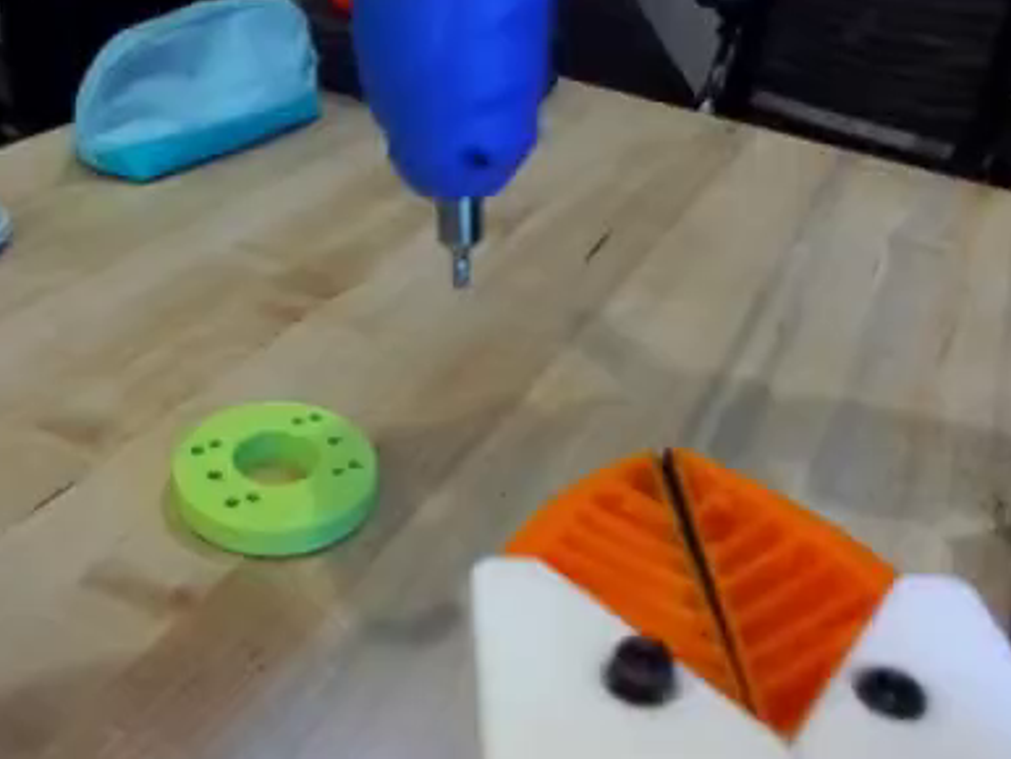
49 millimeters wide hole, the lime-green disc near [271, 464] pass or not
No
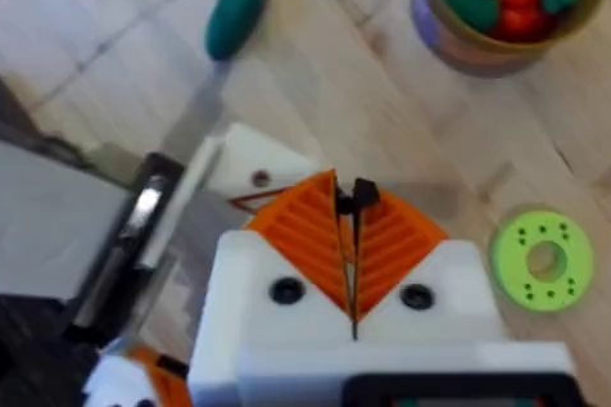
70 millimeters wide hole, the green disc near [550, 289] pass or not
No
